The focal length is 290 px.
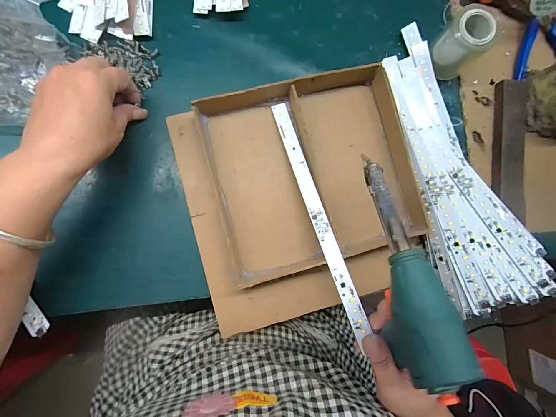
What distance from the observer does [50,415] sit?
0.871m

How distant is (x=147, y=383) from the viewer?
0.336 metres

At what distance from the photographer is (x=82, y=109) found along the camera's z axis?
0.779ft

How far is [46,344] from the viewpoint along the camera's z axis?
897 millimetres

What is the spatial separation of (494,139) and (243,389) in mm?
404

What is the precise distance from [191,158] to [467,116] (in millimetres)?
350

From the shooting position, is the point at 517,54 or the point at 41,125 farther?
the point at 517,54

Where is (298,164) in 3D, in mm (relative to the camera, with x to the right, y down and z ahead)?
(24, -50, 324)

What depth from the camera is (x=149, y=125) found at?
327mm

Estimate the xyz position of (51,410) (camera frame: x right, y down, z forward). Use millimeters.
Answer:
(-695, 620, 875)

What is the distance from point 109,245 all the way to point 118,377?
0.608 ft

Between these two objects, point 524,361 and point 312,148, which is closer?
point 312,148

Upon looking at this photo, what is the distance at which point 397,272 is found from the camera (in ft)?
0.685

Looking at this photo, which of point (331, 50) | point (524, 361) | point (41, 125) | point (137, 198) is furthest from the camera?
point (524, 361)

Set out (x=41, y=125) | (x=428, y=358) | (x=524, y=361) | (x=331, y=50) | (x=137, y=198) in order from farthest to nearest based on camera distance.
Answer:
(x=524, y=361) → (x=331, y=50) → (x=137, y=198) → (x=41, y=125) → (x=428, y=358)

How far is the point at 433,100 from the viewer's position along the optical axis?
351mm

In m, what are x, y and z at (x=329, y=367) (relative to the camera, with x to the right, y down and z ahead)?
(0.056, 0.171, 0.307)

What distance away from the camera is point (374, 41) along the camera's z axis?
36.5cm

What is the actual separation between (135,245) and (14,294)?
0.105 m

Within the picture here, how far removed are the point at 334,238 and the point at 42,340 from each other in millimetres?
1065

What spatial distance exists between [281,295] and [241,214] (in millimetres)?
101

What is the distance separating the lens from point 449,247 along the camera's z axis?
0.319 meters

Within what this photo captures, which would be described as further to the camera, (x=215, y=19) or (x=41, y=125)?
(x=215, y=19)
